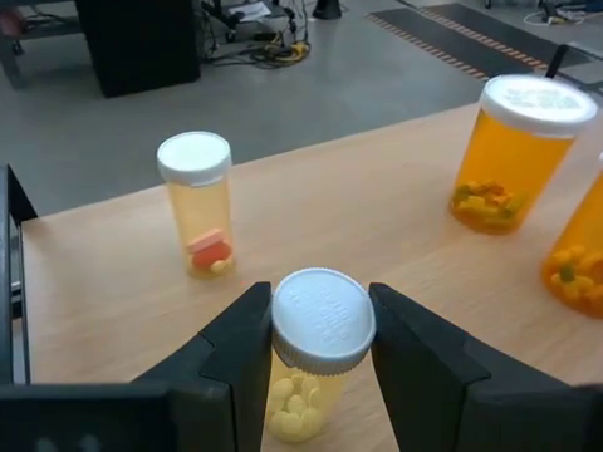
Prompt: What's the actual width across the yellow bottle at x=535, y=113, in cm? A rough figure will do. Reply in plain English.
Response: The yellow bottle at x=535, y=113 is approximately 4 cm in width.

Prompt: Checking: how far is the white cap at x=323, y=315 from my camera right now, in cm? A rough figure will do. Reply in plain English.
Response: Looking through the camera, the white cap at x=323, y=315 is about 9 cm away.

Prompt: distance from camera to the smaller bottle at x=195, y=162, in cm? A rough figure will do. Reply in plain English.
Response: The smaller bottle at x=195, y=162 is at a depth of 14 cm.

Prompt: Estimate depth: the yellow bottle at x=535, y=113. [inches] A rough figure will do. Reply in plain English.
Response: The distance between the lens and the yellow bottle at x=535, y=113 is 6 in.

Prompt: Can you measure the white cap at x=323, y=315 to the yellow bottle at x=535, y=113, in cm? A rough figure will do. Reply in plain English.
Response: The vector from the white cap at x=323, y=315 to the yellow bottle at x=535, y=113 has a length of 13 cm.

